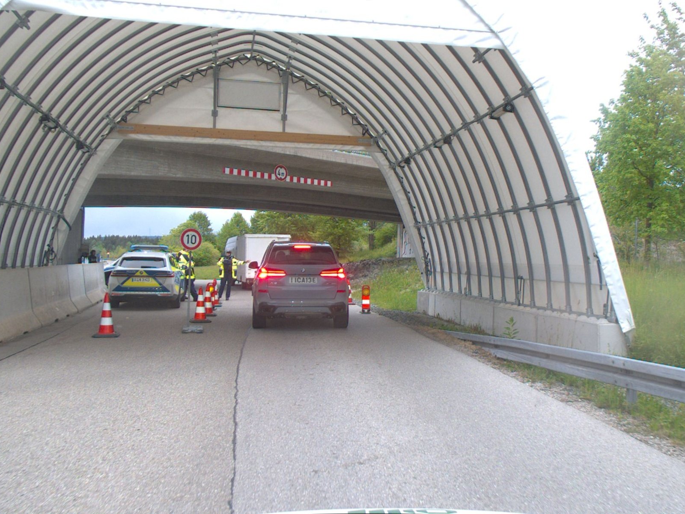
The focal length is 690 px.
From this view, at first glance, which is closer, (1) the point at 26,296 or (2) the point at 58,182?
(1) the point at 26,296

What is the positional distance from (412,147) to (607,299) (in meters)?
7.95

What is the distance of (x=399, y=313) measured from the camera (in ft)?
61.1

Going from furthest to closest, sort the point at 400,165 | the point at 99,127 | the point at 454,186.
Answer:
the point at 400,165
the point at 99,127
the point at 454,186

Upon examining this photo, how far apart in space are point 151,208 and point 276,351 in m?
31.6

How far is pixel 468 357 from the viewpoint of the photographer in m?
10.4

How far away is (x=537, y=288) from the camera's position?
13.4 m

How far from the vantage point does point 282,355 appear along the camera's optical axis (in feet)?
34.5

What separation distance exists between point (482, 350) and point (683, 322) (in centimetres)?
305

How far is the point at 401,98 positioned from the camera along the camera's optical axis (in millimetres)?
15965

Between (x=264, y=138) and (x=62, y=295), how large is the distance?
6.59 m

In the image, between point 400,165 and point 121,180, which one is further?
point 121,180

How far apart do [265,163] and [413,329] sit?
19.6m

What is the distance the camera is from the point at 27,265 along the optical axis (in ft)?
54.6

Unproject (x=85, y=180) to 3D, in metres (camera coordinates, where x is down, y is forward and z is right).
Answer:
(-1.95, 18.63, -6.82)

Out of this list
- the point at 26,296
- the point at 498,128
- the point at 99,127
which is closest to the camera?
the point at 498,128

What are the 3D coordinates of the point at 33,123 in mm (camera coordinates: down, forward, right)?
(-2431, 13353, -5880)

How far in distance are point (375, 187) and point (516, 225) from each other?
2314 cm

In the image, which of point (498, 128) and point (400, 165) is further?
point (400, 165)

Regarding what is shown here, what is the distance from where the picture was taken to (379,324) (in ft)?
50.3

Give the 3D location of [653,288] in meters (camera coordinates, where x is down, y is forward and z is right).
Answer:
(0.51, 11.45, 5.23)

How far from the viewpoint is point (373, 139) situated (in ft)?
64.9

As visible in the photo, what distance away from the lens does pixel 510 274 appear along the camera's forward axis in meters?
14.3
